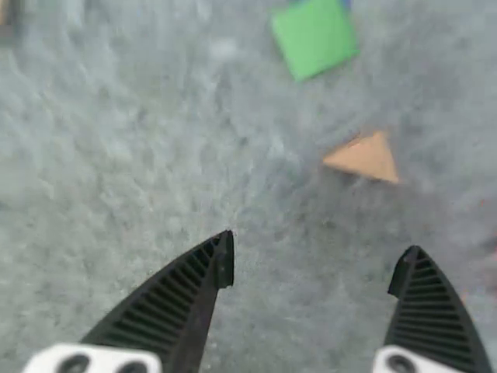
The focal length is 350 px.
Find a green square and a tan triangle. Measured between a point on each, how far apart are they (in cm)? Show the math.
Green square: at (314, 35), depth ≈ 17.8 cm
Tan triangle: at (365, 155), depth ≈ 18.6 cm
Difference across the image ≈ 6.7 cm
Depth difference = 18.6 - 17.8 = 0.8 cm
Total distance = √(difference across the image² + depth difference²) = √(6.7² + 0.8²) = 6.7 cm
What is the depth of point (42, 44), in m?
0.17
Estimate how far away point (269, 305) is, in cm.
19.2
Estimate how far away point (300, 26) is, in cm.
17.8
